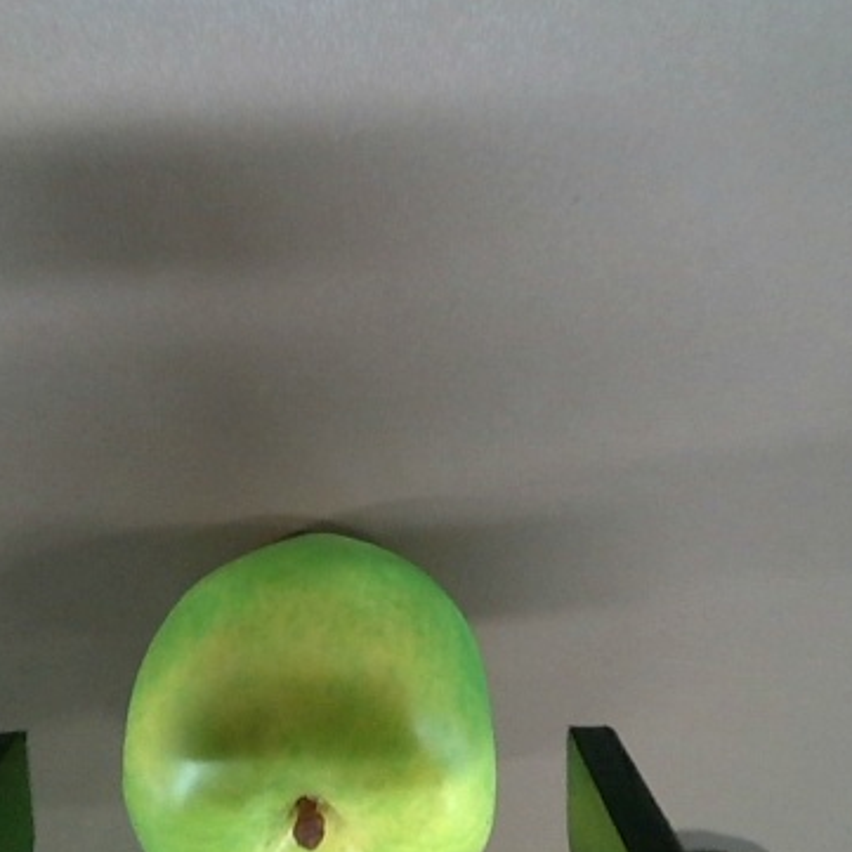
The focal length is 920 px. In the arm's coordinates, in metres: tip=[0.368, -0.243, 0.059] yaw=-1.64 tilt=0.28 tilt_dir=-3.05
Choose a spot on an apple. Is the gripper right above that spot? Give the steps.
Apple: pixel (310, 735)
Going straight down, the gripper lands at: (299, 709)
Error right in the image ≈ 0.001 m
Error up in the image ≈ -0.005 m
Image right, in the arm's axes = (cos(yaw), sin(yaw)) = (cos(-1.64), sin(-1.64)) = (-0.069, -0.998)
Image up, in the arm's axes = (-sin(yaw), cos(yaw)) = (0.998, -0.069)
Move = error right * image right + error up * image up = 0.001 * (-0.069, -0.998) + (-0.005) * (0.998, -0.069) = (-0.005, -0.001) m
New position = tip + move = (0.368, -0.243) + (-0.005, -0.001) = (0.363, -0.244) m
Distance to move = sqrt((-0.005)^2 + (-0.001)^2) = 0.005 m
Lined up (within 0.02 m)? 0.005 < 0.02, so yes
